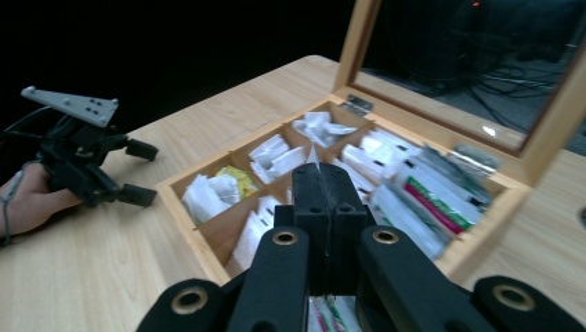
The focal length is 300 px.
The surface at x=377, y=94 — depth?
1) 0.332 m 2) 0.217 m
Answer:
1
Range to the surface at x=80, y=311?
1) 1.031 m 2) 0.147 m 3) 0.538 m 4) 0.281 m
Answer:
4
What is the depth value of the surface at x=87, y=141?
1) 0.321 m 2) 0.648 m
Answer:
1
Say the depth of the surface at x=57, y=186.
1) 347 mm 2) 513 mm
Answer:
1
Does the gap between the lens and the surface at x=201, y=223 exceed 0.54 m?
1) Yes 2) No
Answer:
2
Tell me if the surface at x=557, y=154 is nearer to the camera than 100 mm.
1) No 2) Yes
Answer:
1
